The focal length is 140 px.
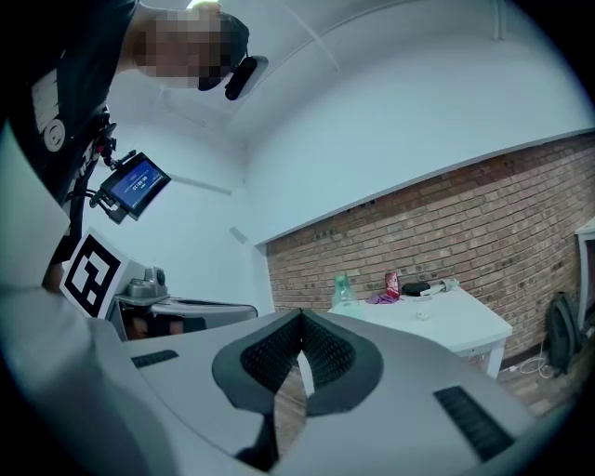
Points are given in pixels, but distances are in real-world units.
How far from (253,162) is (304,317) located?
2137 millimetres

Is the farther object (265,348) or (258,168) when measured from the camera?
(258,168)

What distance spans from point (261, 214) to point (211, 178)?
79.5 cm

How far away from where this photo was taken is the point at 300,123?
1281 millimetres

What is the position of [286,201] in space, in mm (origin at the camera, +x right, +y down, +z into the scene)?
(-126, -353, 1294)

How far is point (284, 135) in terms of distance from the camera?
143.1cm

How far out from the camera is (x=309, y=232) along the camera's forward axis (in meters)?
1.288

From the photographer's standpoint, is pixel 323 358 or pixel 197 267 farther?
pixel 197 267

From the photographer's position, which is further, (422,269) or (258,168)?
(258,168)

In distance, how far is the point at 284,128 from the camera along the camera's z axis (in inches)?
57.05

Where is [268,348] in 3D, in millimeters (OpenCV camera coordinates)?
(-18, 62, 66)

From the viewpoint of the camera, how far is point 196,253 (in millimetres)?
1187

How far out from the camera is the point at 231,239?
151.9 centimetres

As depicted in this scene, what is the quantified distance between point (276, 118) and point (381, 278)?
2245 millimetres

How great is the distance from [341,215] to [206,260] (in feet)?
4.426

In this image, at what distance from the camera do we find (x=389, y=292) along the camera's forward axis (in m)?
0.785

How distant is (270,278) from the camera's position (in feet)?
5.223
